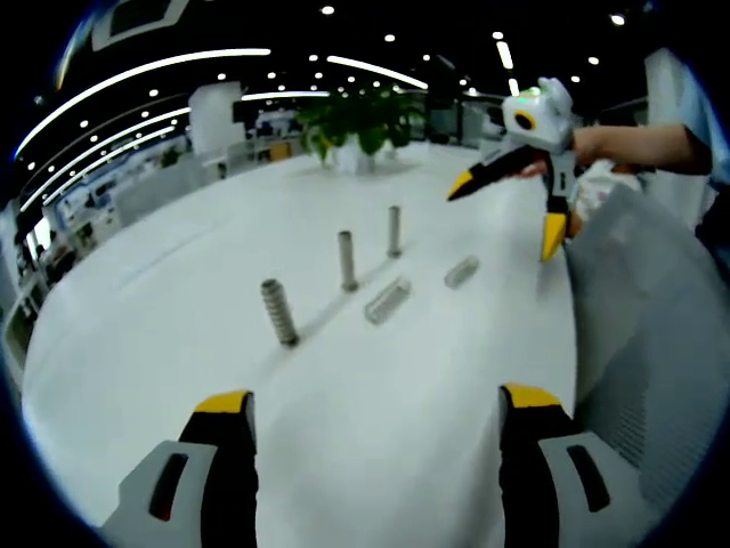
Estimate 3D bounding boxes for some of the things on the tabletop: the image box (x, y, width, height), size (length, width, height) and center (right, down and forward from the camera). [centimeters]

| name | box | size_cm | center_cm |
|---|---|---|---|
| gray metal rod | [261, 279, 38, 69] | [1.5, 0.8, 5.8] | [-5.9, 3.1, 16.3] |

